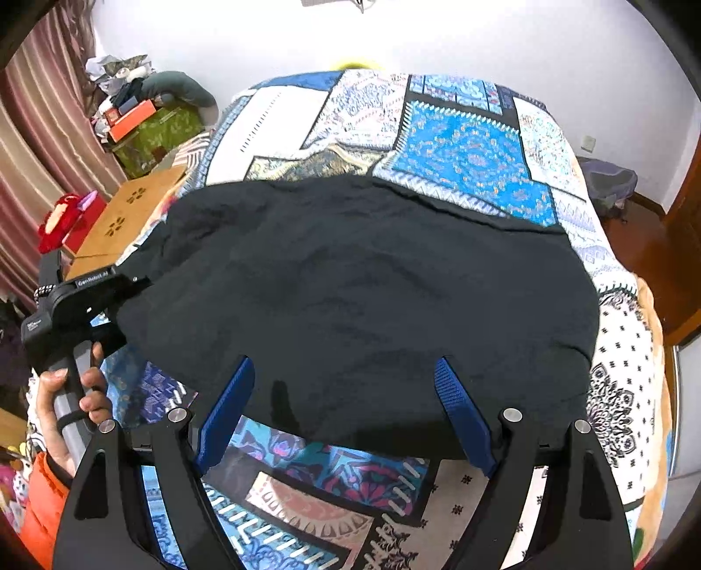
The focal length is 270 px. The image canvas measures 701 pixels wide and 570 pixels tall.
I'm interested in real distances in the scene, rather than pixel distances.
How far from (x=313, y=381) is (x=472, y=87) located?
1.959 feet

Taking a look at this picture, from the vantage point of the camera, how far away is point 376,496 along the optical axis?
0.424 ft

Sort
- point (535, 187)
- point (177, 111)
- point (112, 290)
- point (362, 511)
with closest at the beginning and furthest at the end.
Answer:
point (362, 511), point (112, 290), point (535, 187), point (177, 111)

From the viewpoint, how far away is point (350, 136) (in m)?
0.402

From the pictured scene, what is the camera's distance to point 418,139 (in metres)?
0.376

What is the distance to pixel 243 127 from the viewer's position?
0.422 m

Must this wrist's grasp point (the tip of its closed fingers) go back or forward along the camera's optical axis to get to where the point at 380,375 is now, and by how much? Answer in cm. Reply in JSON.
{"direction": "forward", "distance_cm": 3.5}

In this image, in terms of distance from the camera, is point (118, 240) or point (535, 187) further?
point (118, 240)

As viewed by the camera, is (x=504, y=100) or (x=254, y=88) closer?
(x=504, y=100)

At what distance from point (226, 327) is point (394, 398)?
12.6 centimetres

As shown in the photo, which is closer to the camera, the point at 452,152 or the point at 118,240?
the point at 452,152

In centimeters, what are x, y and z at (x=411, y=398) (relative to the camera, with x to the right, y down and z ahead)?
(4.2, 6.6, 15.1)

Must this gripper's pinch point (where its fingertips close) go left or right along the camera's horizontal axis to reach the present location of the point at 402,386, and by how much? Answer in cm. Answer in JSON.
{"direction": "right", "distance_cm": 3.6}

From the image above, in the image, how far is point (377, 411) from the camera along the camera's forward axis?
0.151 meters

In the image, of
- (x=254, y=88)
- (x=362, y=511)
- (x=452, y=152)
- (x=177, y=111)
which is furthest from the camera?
(x=177, y=111)

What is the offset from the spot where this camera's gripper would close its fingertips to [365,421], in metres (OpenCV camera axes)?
(0.013, 0.043, 0.020)

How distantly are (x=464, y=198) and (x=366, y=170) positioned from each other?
0.377 ft

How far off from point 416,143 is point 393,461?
1.381ft

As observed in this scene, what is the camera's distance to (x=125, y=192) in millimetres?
647

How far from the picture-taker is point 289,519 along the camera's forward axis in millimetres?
124

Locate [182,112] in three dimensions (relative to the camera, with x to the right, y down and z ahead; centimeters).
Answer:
(-92.5, -102.5, 109.7)

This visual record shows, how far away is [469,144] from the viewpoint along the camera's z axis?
356 mm

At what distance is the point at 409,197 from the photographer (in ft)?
0.777

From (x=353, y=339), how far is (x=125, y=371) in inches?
9.58

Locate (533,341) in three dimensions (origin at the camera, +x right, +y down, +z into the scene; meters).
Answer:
(0.137, 0.037, 0.157)

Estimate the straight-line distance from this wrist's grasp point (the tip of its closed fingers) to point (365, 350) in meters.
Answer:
0.047

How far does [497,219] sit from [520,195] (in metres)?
0.146
